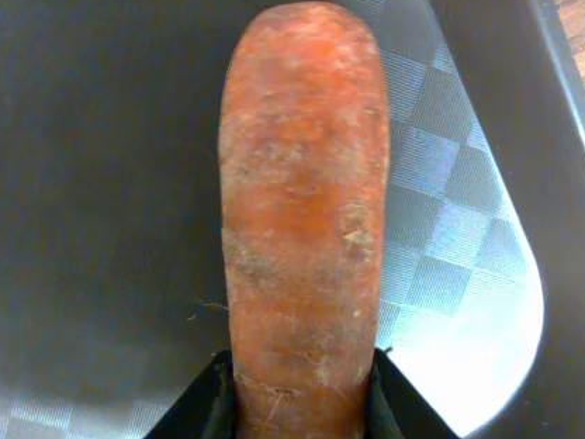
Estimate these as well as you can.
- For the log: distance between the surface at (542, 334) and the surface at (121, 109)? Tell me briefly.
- Around 10.3 cm, point to point.
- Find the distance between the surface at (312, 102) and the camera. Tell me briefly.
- Estimated at 7.0 cm.
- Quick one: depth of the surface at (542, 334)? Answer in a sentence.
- It's about 10.3 cm away.
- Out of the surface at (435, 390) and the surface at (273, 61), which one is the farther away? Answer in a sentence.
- The surface at (435, 390) sits farther back.
